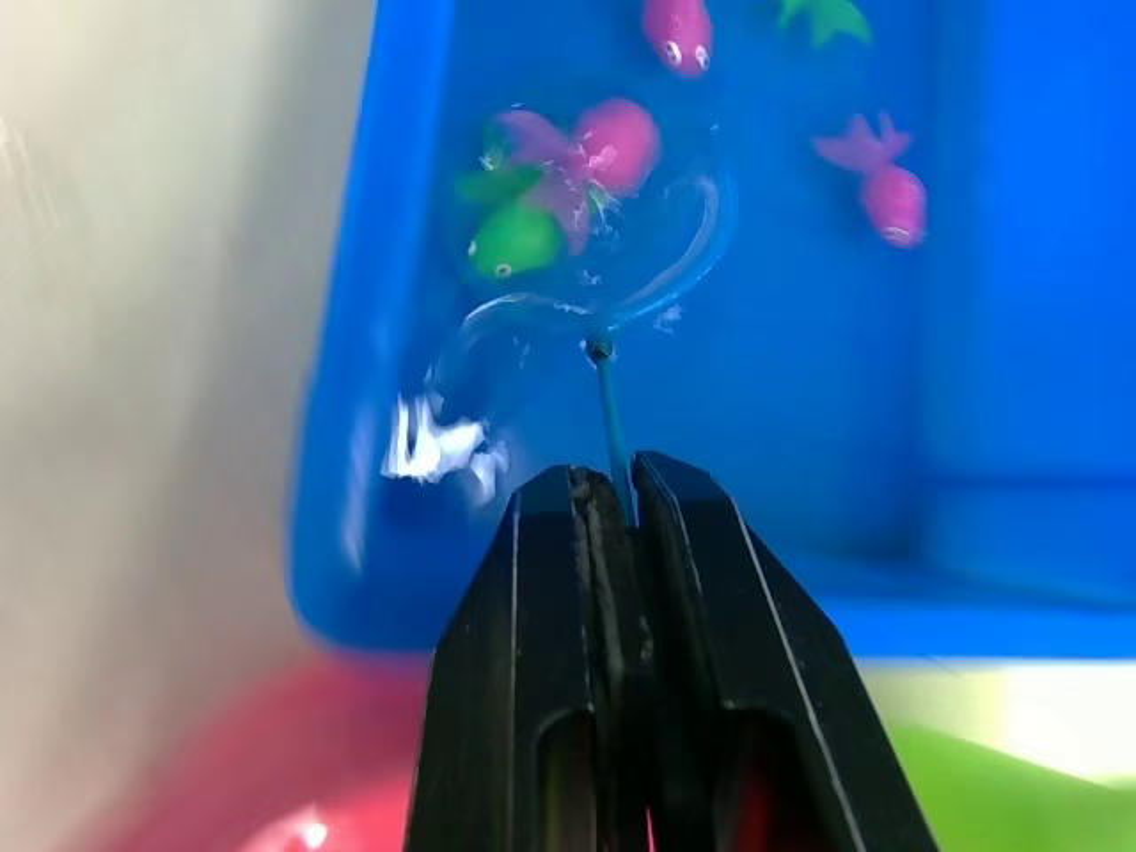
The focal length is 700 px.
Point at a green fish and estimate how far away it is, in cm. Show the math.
Pixel: (520, 236)
Endpoints: (473, 262), (554, 221)
Size in pixels = sqrt((554 - 473)^2 + (262 - 221)^2) = 91 px
Physical size: about 2.0 cm
Depth = focal length * physical size / size in pixels = 700 * 2.0 / 91 = 15.4 cm
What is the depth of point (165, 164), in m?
0.158
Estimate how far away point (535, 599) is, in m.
0.063
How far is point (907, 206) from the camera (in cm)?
17.9
